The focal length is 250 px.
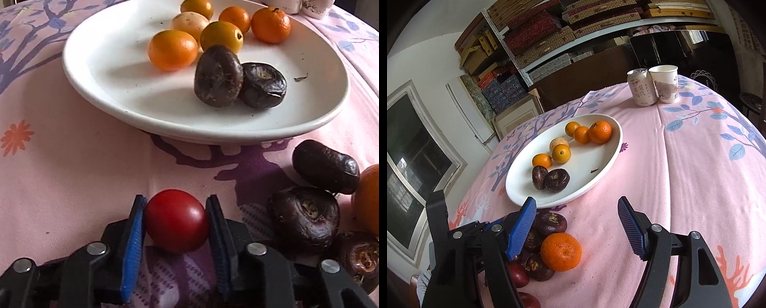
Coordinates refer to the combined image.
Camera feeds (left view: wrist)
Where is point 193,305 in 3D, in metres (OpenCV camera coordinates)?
(0.003, 0.074, 0.103)

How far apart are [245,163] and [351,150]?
9.6 centimetres

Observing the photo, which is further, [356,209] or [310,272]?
[356,209]

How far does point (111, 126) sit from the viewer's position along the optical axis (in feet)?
0.547

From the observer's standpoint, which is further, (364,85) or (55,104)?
(364,85)

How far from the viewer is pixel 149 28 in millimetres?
253

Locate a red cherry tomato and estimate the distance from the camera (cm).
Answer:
[176, 226], 10.3 cm

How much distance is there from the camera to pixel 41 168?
0.142 meters

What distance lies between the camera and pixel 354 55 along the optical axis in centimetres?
26.7

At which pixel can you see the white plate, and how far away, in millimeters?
[106,66], 197 millimeters

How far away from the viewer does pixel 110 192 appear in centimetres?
13.7

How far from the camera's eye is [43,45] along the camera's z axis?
0.241 meters

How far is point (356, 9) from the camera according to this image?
1037 millimetres

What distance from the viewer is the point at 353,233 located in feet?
0.361

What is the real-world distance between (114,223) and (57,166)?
73 millimetres

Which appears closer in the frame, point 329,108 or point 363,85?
point 329,108

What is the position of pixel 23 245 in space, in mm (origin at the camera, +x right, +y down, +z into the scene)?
(-93, 54, 110)

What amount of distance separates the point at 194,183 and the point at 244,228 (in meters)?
0.053

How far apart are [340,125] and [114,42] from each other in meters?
0.228
